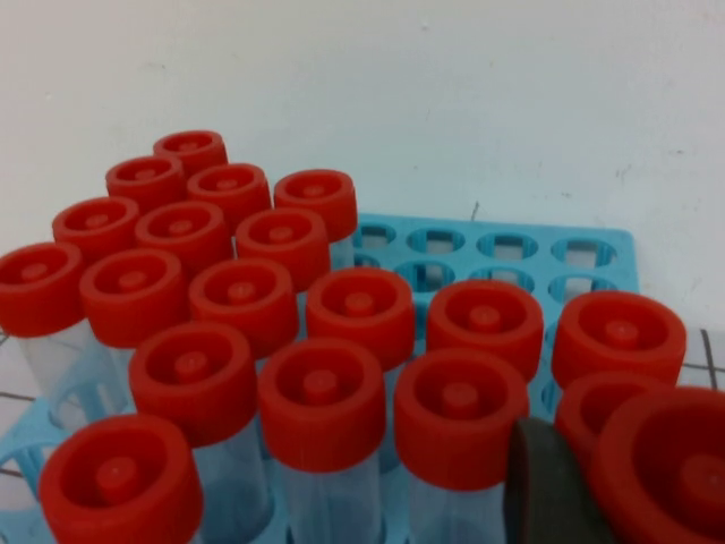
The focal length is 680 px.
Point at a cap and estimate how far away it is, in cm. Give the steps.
Location: (119, 484)
Opposite edges: (41, 479), (198, 479)
Size in pixels = 198 - 41 = 157 px
True size ≈ 2.9 cm
Depth = focal length · true size / size in pixels = 680 · 2.9 / 157 = 12.6 cm
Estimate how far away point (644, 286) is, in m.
0.31
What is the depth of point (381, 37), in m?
0.29
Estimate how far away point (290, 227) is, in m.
0.21
